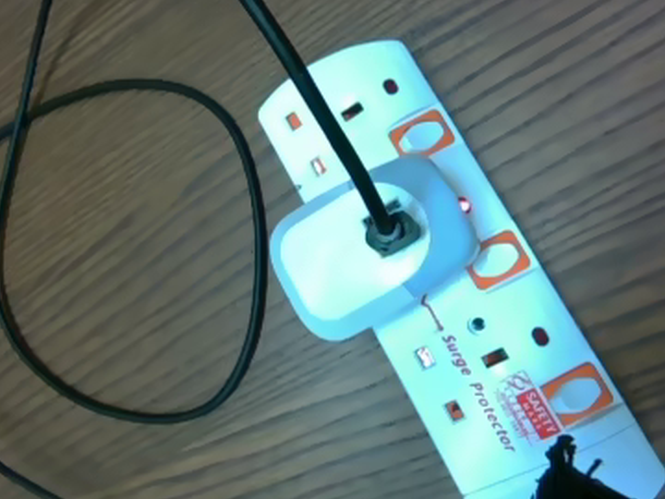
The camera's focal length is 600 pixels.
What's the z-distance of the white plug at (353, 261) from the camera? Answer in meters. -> It's about 0.205 m away.
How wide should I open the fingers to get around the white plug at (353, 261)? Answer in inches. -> 2.6 in or so.
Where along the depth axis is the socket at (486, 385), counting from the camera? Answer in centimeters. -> Roughly 21.9 cm.
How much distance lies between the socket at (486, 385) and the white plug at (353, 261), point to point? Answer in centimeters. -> Approximately 7.0 cm.
